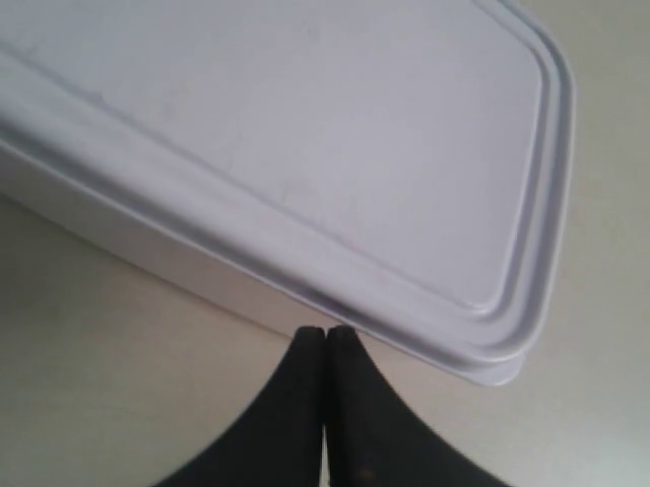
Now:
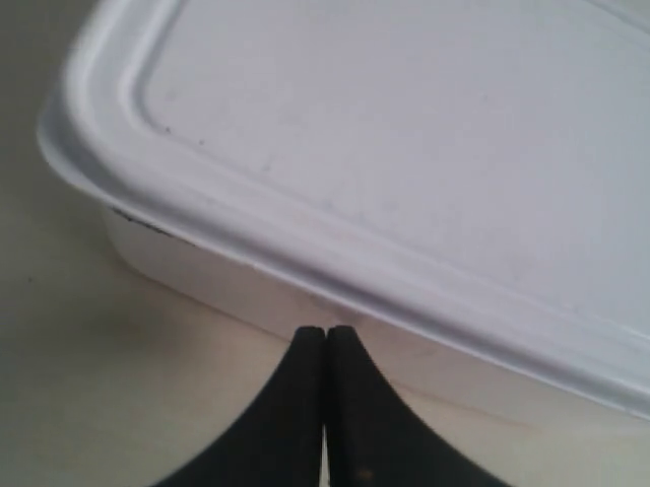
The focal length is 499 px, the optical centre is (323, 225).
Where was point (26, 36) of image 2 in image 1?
out of view
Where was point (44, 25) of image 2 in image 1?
out of view
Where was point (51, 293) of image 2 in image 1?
out of view
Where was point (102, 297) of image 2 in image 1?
out of view
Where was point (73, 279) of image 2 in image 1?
out of view
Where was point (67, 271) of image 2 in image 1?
out of view
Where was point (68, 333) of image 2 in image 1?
out of view
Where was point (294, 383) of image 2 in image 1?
on the gripper
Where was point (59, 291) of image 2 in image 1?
out of view
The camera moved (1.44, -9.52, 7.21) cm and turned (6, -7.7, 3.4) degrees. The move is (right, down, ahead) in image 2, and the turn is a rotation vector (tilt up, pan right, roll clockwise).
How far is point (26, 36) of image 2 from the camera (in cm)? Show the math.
In image 1: out of view, so can't triangulate
Depth by eye ~ 17.0 cm
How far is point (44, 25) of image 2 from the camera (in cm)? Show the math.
In image 1: out of view, so can't triangulate
Depth by eye ~ 17.4 cm
